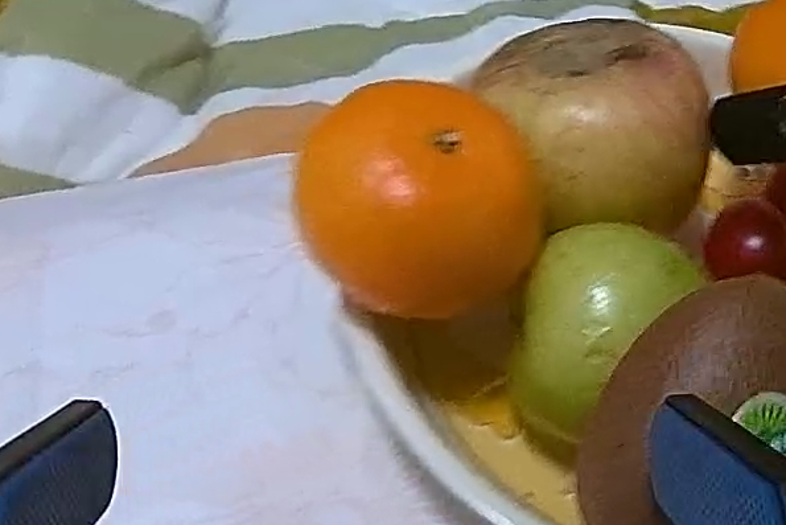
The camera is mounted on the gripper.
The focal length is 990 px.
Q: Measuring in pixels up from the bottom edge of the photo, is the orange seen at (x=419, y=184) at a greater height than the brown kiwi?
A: yes
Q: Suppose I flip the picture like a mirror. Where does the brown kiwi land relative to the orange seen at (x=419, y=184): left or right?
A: left
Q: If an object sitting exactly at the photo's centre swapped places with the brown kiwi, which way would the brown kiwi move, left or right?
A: left
